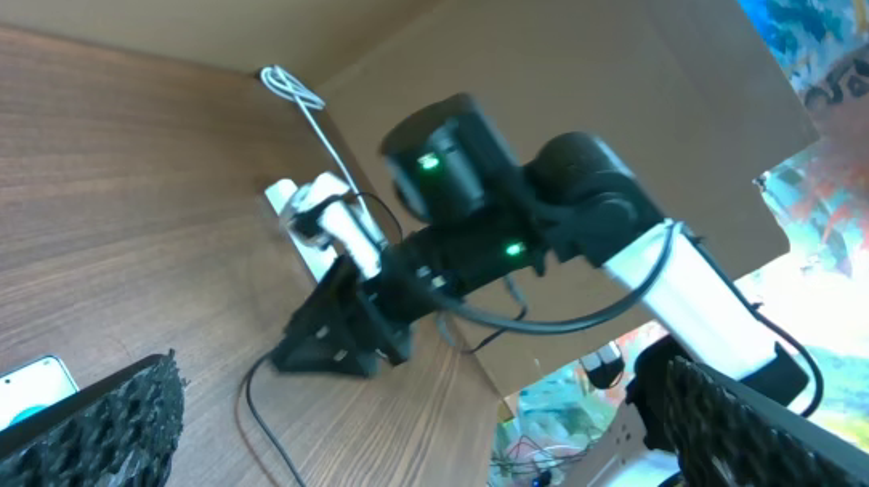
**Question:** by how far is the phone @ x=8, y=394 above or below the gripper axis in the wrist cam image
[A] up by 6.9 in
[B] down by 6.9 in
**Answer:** [B] down by 6.9 in

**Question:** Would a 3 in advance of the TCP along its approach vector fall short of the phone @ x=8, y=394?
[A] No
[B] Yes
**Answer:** [B] Yes

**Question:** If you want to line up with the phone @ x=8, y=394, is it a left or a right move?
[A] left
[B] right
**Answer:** [A] left

